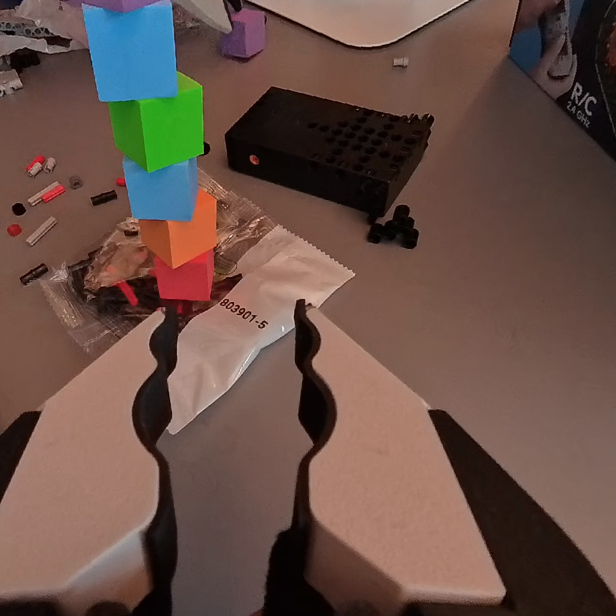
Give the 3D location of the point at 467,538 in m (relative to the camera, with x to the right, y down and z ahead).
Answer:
(0.022, 0.034, 0.071)

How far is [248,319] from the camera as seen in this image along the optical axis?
0.747 ft

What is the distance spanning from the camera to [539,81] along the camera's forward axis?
0.359 metres

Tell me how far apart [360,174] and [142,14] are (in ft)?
0.491

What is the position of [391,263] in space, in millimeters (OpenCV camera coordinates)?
(40, -21, 264)

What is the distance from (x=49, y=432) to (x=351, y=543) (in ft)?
0.181

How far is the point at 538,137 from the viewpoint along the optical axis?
1.079ft

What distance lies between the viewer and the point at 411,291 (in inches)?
9.97

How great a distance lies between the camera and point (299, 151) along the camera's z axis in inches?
11.24

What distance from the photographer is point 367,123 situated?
0.982 feet

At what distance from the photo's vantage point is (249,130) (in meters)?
0.297

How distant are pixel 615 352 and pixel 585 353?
0.012 meters

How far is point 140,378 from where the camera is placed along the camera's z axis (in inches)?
3.75

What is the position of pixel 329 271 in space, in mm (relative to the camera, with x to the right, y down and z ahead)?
(8, -17, 257)

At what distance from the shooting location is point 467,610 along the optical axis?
6.1 cm
